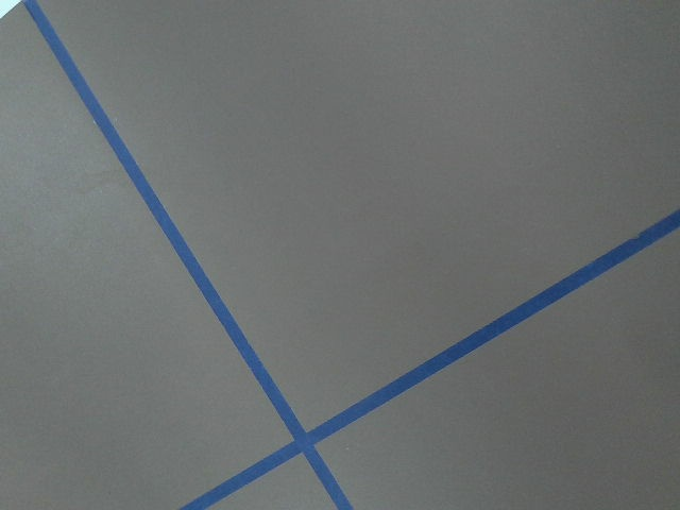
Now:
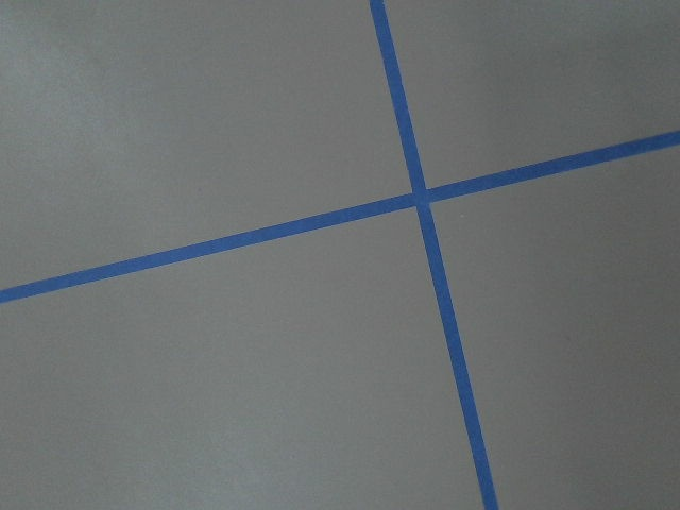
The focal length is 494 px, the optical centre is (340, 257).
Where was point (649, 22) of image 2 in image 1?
[455, 210]
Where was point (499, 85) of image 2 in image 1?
[337, 316]
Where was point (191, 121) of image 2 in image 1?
[79, 435]
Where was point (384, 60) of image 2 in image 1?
[224, 326]
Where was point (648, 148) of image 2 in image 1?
[499, 330]
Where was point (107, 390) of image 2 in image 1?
out of view
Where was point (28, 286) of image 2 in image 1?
out of view
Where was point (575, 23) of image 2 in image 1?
[385, 235]
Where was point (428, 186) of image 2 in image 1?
[307, 429]
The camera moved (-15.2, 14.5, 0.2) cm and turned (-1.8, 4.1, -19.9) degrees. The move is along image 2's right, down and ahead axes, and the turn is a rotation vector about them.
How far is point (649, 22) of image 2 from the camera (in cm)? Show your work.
Same point in image 1: (455, 210)
Lens distortion: small
Without the rotation = (455, 210) rotated by (1.8, -4.1, 19.9) degrees = (431, 231)
Disparity in x = 431 - 649 = -218 px
Pixels from centre = 431 - 340 = 91 px
Depth = (focal length · move right - pixels from centre · move ahead) / disparity = (494 · (-15.2) - 91 · 0.2) / (-218) = (-7508.8 - 18.2) / (-218) = -7527 / (-218) = 34.5 cm
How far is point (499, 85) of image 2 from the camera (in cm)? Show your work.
Same point in image 1: (337, 316)
Lens distortion: small
Without the rotation = (337, 316) rotated by (1.8, -4.1, 19.9) degrees = (285, 290)
Disparity in x = 285 - 499 = -214 px
Pixels from centre = 285 - 340 = -55 px
Depth = (focal length · move right - pixels from centre · move ahead) / disparity = (494 · (-15.2) - (-55) · 0.2) / (-214) = (-7508.8 - (-11)) / (-214) = -7497.8 / (-214) = 35.0 cm
